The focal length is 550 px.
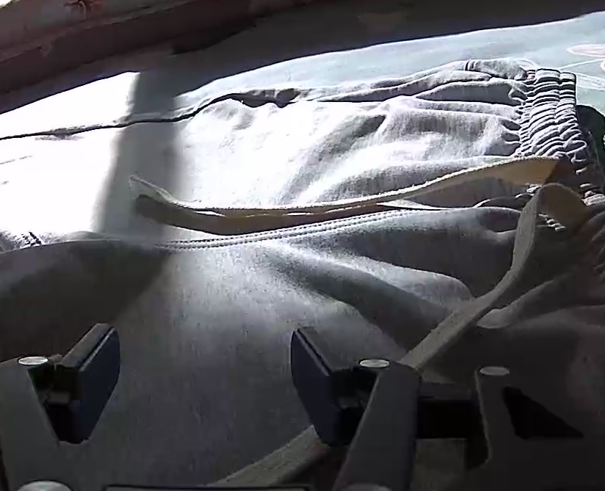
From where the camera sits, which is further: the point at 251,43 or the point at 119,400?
the point at 251,43

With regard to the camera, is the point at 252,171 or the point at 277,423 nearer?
the point at 277,423

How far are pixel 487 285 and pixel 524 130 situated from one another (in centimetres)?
12.7

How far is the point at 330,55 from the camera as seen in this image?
0.56m

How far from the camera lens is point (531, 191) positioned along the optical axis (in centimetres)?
23.1

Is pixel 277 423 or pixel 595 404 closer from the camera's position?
pixel 595 404

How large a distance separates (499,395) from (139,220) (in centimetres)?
26.5

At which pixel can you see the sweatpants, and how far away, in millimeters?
(227, 295), 232 millimeters

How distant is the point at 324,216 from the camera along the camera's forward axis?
0.872 ft

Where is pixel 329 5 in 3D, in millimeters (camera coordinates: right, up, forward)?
(56, 403, 868)

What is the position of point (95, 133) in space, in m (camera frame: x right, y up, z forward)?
(-0.206, 0.112, 0.514)

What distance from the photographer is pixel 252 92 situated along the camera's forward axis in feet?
1.48

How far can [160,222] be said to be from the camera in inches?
11.94

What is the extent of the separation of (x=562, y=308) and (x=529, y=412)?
101 millimetres

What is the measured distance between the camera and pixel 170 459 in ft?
0.55

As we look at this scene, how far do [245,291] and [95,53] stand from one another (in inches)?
34.40

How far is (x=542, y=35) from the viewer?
0.49 meters

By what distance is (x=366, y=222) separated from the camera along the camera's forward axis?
24.5cm
